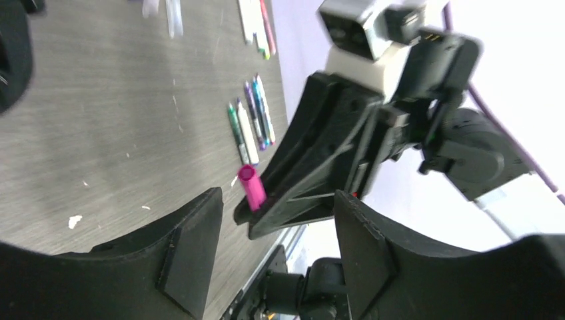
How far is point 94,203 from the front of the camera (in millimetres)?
216

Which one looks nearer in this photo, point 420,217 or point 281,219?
point 281,219

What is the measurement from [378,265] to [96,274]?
69 millimetres

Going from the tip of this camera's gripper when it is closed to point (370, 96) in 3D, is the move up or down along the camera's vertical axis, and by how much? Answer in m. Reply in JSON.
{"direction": "up", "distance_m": 0.061}

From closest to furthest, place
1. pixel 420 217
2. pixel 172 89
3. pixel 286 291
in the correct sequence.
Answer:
pixel 172 89, pixel 286 291, pixel 420 217

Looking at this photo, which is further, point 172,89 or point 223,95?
point 223,95

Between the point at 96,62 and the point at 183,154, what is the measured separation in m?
0.122

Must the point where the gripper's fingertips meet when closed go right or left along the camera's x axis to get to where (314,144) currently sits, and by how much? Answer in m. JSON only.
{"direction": "right", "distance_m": 0.025}

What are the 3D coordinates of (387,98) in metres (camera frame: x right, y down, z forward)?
(0.074, -0.045, 0.201)

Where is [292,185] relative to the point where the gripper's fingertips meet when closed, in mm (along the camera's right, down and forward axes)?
(9, -2, 45)

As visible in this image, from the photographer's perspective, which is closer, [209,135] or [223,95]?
[209,135]

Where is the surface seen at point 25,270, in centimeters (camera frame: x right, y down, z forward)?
(-3.5, 1.5, 3.9)

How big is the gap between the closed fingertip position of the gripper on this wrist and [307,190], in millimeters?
60

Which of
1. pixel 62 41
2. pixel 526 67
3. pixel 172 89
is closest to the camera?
pixel 62 41

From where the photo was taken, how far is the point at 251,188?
0.185 meters

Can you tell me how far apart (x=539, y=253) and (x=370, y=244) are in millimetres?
55

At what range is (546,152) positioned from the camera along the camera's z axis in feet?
1.839

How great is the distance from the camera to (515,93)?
0.553 m

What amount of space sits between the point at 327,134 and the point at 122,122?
6.89 inches

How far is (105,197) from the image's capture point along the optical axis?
0.226 metres

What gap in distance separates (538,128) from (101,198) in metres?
0.728

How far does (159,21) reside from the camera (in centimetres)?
29.4

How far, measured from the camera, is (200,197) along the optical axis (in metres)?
0.127

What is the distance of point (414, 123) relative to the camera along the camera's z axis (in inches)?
10.31

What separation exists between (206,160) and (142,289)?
0.300 meters

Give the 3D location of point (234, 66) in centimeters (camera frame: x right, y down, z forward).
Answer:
(-7.3, -14.7, 44.3)

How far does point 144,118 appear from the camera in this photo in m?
0.269
